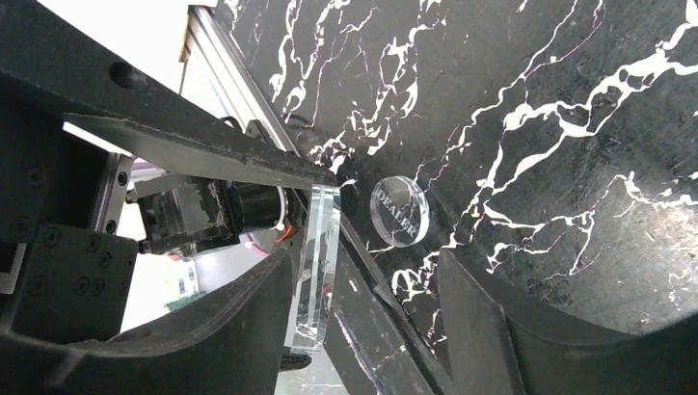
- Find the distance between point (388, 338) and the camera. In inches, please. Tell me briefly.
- Measured from the camera, point (388, 338) is 15.3 inches away.
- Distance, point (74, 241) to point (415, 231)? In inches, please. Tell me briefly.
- Straight-line distance, point (74, 241) to point (415, 231): 9.0 inches.
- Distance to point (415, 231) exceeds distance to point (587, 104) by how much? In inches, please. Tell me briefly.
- In this image, point (415, 231) is behind point (587, 104) by roughly 4.2 inches.
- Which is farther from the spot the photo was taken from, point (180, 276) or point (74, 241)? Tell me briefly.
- Depth comparison of point (180, 276) and point (74, 241): the farther is point (180, 276).
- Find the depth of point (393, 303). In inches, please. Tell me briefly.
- From the viewpoint of this photo, point (393, 303) is 14.9 inches away.
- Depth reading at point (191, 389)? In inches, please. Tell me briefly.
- From where the picture was taken, point (191, 389) is about 2.6 inches away.
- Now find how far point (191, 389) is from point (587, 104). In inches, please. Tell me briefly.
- Point (587, 104) and point (191, 389) sit about 9.0 inches from each other.
